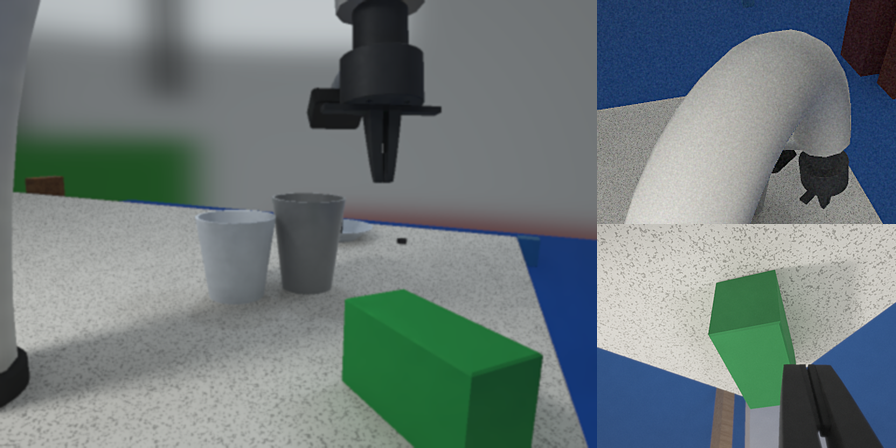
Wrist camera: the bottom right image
(1) If I'm looking through this camera, how far away is point <892, 329>? Reply in plain English.
Solution: Approximately 1.32m.
(2) Find the distance between point <629, 438> and the camera. Reply in plain English.
Solution: About 2.34m.
(3) I want to know how far the block at <752, 335> is from the camera. Reply in plain English.
Solution: Maybe 0.20m.
(4) Depth of point <859, 371> from the viewer? Reply in plain English.
Solution: Depth: 1.58m.
(5) Depth to point <882, 403>, please. Reply in plain English.
Solution: About 1.86m from the camera.
